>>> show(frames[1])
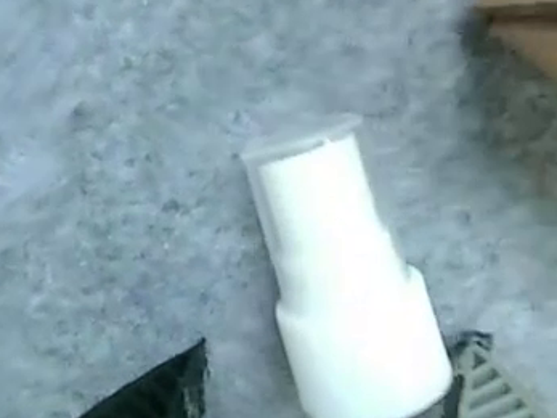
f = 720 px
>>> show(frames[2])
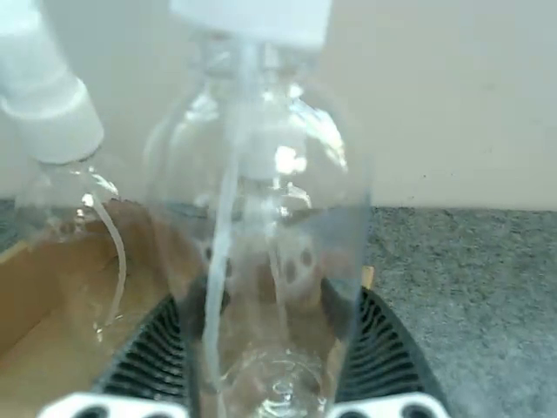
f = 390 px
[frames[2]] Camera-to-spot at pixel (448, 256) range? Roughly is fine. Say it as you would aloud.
twenty-three centimetres
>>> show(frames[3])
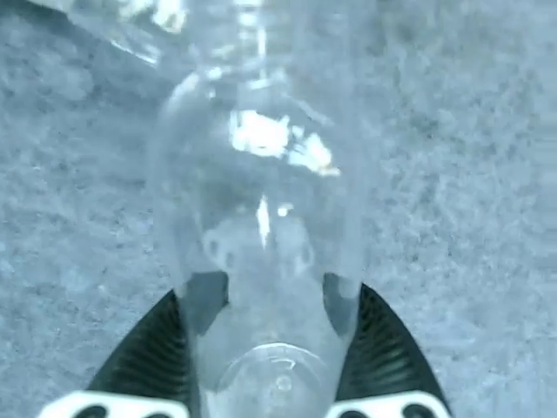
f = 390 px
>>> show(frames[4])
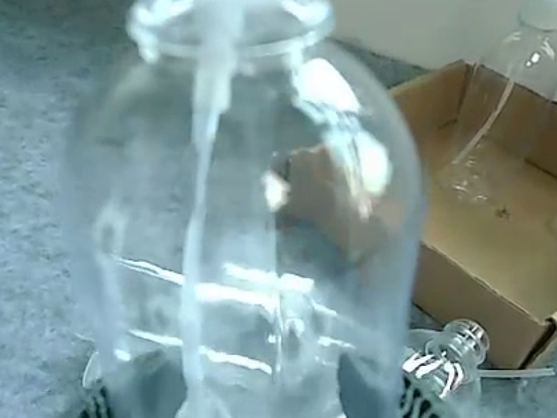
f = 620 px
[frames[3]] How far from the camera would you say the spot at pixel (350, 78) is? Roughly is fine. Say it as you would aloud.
sixteen centimetres
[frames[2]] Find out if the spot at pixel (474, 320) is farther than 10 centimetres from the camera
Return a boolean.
true
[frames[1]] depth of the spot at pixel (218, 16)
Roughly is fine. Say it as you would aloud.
eleven centimetres
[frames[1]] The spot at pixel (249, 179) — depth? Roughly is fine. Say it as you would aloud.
eleven centimetres
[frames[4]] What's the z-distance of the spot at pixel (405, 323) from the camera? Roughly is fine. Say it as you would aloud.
twenty-six centimetres
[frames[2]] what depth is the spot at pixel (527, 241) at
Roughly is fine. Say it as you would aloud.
twenty-four centimetres
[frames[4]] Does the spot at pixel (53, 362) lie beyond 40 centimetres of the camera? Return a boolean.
false
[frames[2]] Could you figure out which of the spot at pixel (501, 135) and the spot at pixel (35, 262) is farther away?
the spot at pixel (501, 135)
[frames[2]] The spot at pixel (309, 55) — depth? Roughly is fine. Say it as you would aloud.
twenty-three centimetres
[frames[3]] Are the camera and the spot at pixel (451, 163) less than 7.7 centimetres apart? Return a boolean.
false
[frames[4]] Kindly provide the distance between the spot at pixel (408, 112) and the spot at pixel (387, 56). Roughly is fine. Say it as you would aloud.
thirteen centimetres
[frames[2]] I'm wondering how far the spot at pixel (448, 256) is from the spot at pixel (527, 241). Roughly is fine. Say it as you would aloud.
six centimetres
